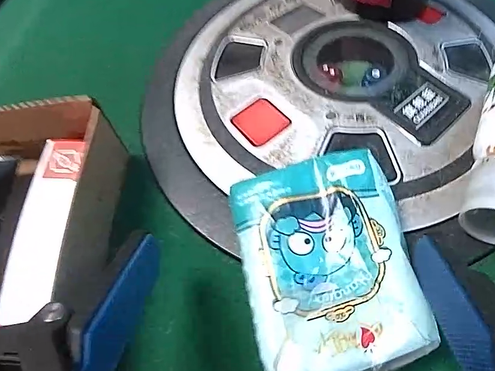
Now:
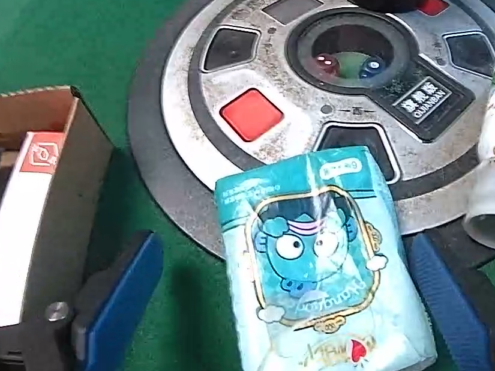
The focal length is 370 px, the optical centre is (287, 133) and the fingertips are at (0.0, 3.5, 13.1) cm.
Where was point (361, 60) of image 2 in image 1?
[363, 69]
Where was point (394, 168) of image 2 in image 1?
[395, 169]
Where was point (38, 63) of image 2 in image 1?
[50, 74]
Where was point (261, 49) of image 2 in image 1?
[269, 60]
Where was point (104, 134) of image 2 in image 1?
[120, 142]
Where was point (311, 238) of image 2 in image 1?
[320, 235]
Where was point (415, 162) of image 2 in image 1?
[414, 164]
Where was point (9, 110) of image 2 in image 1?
[27, 119]
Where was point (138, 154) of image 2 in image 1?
[154, 161]
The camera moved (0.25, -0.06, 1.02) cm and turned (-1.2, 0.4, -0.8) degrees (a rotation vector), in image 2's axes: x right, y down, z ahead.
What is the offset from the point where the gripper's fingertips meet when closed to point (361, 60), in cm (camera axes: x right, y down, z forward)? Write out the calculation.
Same point in image 1: (363, 69)
Lens distortion: small
Corrected for the turn = (363, 69) rotated by (1.2, -0.4, 0.8) degrees = (362, 62)
Parallax in y = 62 − 60 = 2 px, too small to triangulate
Depth by eye ≈ 17.3 cm
Right of the camera ≈ 3.6 cm
Down from the camera ≈ -3.5 cm
From the fingertips = (right, down, depth) − fingertips = (3.6, -3.5, 17.3) − (0.0, 3.5, 13.1) = (3.6, -7.0, 4.2) cm
Between the fingers? no
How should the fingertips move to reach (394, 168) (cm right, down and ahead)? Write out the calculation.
Same point in image 1: (395, 169)
Lens distortion: small
Corrected for the turn = (395, 169) rotated by (1.2, -0.4, 0.8) degrees = (392, 163)
Parallax in y = 163 − 168 = -5 px, too small to triangulate
Depth by eye ≈ 13.8 cm
Right of the camera = (x − centre x) × depth ÷ focal length = (394 − 287) × 13.8 ÷ 370 = 4.0 cm
Down from the camera = (y − centre y) × depth ÷ focal length = (168 − 133) × 13.8 ÷ 370 = 1.3 cm
From the fingertips = (right, down, depth) − fingertips = (4.0, 1.3, 13.8) − (0.0, 3.5, 13.1) = (4.0, -2.2, 0.7) cm
Between the fingers? no
